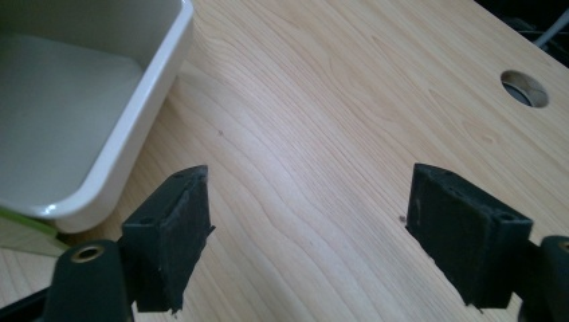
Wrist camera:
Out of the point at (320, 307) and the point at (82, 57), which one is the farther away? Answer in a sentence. Between the point at (320, 307) and the point at (82, 57), the greater distance from the camera belongs to the point at (82, 57).
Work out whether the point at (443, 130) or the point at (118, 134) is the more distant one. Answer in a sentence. Of the point at (443, 130) and the point at (118, 134), the one with the larger depth is the point at (443, 130).
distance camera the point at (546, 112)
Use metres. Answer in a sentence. By my estimate, the point at (546, 112) is 0.28 meters from the camera.
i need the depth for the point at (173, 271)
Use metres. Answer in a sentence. The camera's distance to the point at (173, 271) comes out to 0.07 meters.
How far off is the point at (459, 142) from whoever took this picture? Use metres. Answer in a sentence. The z-distance from the camera to the point at (459, 142) is 0.24 meters.
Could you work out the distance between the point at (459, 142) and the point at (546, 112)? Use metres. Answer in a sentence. In the real scene, the point at (459, 142) and the point at (546, 112) are separated by 0.12 meters, point to point.
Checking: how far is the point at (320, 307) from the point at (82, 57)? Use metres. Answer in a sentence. In the real scene, the point at (320, 307) and the point at (82, 57) are separated by 0.23 meters, point to point.
